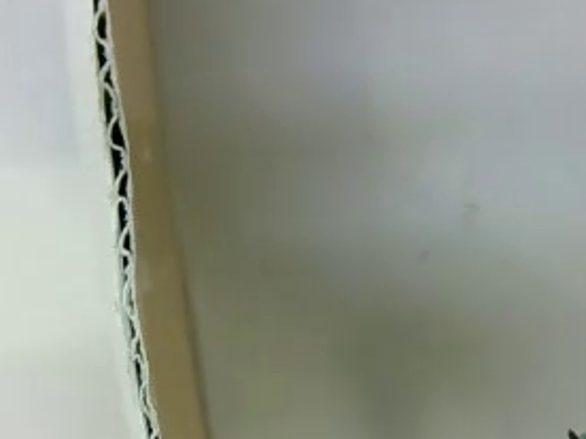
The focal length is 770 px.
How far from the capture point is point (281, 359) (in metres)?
0.308

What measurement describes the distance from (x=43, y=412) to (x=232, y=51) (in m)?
0.167

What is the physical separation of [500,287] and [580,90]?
85 millimetres

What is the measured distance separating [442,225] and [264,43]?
99 mm

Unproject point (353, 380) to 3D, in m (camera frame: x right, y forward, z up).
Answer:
(0.024, 0.307, -0.065)

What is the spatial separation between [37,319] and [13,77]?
9.9 centimetres

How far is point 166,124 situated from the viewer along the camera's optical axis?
0.301 meters

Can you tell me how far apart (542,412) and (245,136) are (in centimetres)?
16.5

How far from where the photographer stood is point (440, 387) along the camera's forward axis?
30.6 centimetres

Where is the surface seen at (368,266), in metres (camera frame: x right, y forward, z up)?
(0.029, 0.302, -0.018)

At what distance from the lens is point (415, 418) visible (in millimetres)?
307

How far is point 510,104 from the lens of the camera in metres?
0.293

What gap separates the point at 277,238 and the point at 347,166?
3.9 centimetres

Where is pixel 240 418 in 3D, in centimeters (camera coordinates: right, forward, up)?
(-2.2, 31.1, -8.1)

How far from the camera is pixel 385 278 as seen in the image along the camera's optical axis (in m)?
0.303

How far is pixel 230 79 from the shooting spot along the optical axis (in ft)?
0.979

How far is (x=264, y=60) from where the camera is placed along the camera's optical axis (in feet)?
0.974

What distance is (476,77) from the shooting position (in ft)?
0.962
